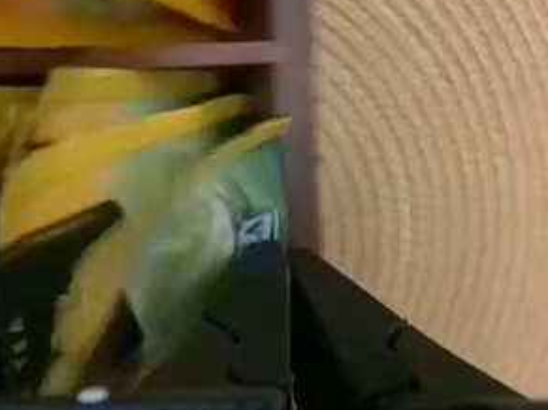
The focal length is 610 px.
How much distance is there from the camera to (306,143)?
115 millimetres

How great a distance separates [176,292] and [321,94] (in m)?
0.09

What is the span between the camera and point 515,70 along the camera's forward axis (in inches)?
7.13

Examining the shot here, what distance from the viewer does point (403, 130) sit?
17.6cm

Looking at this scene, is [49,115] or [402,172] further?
[402,172]

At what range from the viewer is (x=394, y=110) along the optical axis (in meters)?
0.17

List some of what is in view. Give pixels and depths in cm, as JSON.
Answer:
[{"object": "outermost green-and-yellow sachet", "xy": [223, 224], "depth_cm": 10.0}]

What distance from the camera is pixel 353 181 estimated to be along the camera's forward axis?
0.17m

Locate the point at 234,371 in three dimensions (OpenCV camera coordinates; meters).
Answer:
(-0.004, 0.017, 0.064)

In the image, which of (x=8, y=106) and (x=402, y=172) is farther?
(x=402, y=172)

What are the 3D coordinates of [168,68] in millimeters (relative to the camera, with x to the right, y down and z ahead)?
(-18, -23, 102)

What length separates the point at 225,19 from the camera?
108mm

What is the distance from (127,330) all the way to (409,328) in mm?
42

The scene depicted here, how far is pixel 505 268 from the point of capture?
0.19m

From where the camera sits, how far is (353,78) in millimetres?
169

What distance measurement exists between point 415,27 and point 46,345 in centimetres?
13.0

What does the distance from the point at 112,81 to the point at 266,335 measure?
0.161ft
